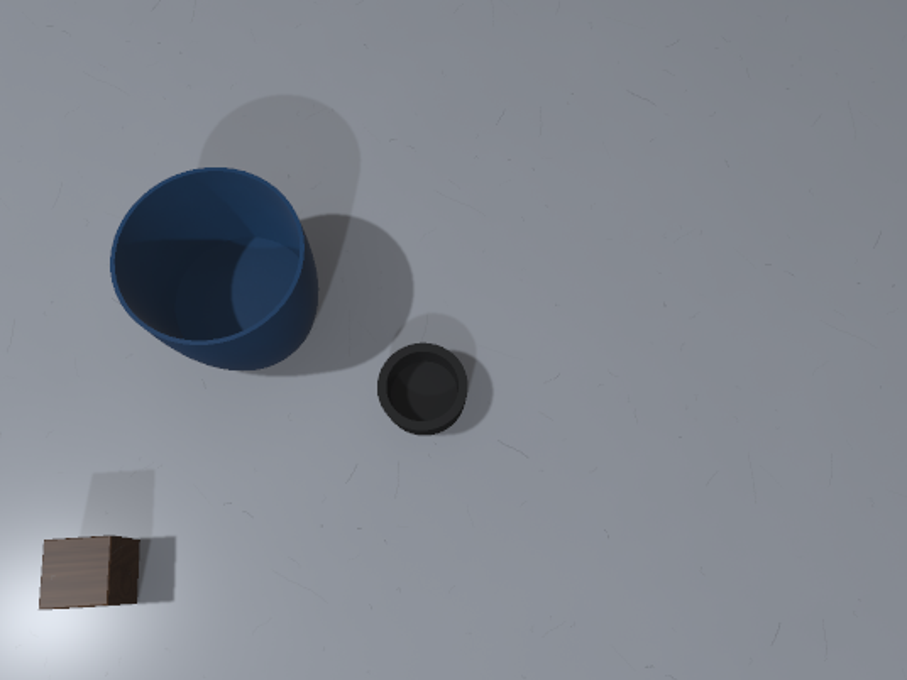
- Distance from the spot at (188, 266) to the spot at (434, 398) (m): 0.12
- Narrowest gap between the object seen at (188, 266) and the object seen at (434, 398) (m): 0.03
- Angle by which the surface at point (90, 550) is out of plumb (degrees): 90
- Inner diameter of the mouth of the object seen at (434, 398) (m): 0.03
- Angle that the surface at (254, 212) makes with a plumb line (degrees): 6
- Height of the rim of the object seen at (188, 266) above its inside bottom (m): 0.05
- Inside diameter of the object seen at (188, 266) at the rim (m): 0.07
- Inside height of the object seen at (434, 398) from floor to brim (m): 0.01
